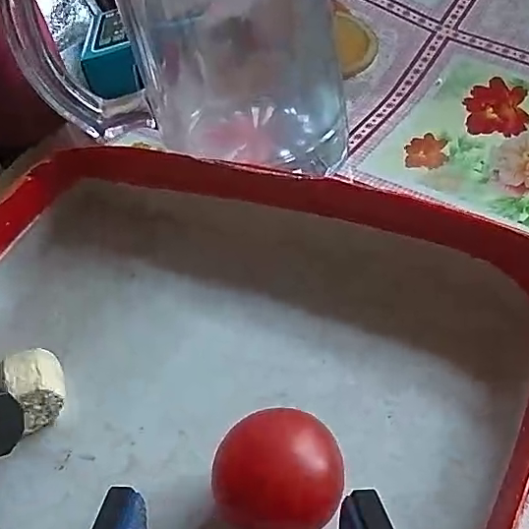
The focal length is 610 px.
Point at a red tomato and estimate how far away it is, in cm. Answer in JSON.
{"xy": [279, 463], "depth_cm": 13.3}
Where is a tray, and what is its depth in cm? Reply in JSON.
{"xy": [192, 295], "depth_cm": 20.7}
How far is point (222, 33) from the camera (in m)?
0.194
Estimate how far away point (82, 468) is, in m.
0.175
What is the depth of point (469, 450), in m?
0.152
